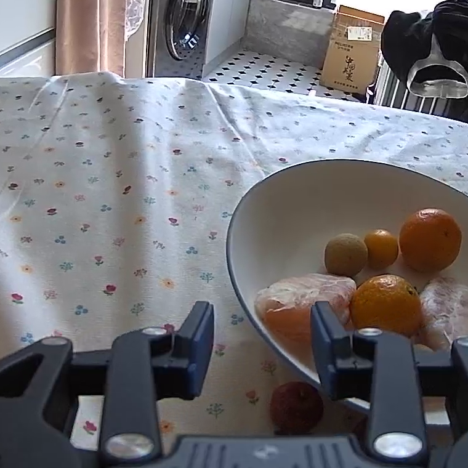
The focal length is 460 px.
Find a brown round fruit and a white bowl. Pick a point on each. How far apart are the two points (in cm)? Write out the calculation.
Brown round fruit: at (344, 254), depth ≈ 26.6 cm
White bowl: at (306, 193), depth ≈ 29.7 cm
Gap across the image ≈ 4.2 cm
Depth gap = 29.7 − 26.6 = 3.1 cm
Straight-line distance = √(gap across the image² + depth gap²) = √(4.2² + 3.1²) = 5.2 cm
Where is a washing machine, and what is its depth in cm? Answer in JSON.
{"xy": [186, 8], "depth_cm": 172.6}
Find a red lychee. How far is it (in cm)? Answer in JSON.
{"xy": [297, 406], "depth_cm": 18.7}
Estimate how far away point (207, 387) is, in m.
0.20
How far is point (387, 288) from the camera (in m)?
0.22
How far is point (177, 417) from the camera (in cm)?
19.0
